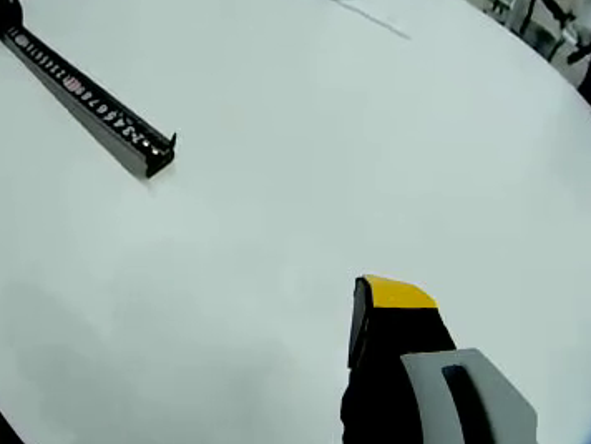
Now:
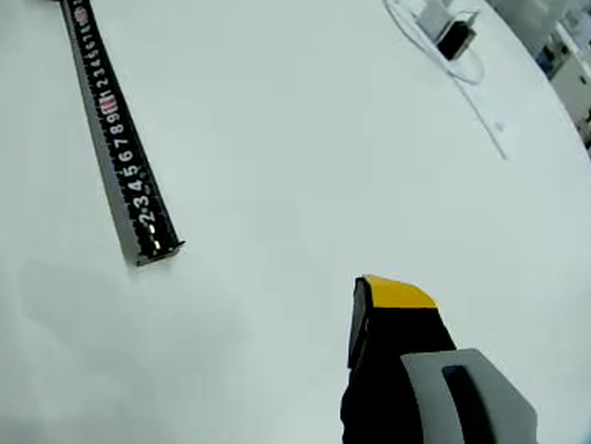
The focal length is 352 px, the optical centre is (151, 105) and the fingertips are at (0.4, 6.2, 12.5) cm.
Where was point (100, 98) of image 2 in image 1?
[64, 83]
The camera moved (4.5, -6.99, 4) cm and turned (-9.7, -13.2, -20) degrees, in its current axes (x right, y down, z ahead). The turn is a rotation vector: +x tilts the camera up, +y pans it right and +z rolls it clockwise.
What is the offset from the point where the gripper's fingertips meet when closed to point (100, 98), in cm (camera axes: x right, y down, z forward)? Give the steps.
Match in image 1: (64, 83)
Lens distortion: small
Corrected for the turn = (64, 83) rotated by (9.7, 13.2, 20) degrees = (167, 9)
Parallax in y = 9 - 98 = -89 px
Pixels from centre = 9 - 105 = -96 px
Depth = (focal length * move down - pixels from centre * move ahead) / parallax = (352 * (-6.99) - (-96) * 4) / (-89) = (-2460.48 - (-384)) / (-89) = -2076.48 / (-89) = 23.3 cm
Right of the camera = (x - centre x) * depth / focal length = (100 - 151) * 23.3 / 352 = -3.4 cm
Down from the camera = (y - centre y) * depth / focal length = (98 - 105) * 23.3 / 352 = -0.5 cm
Offset = (right, down, depth) - fingertips = (-3.4, -0.5, 23.3) - (0.4, 6.2, 12.5) = (-3.8, -6.7, 10.8) cm
Would closing now pinch that exact spot? no
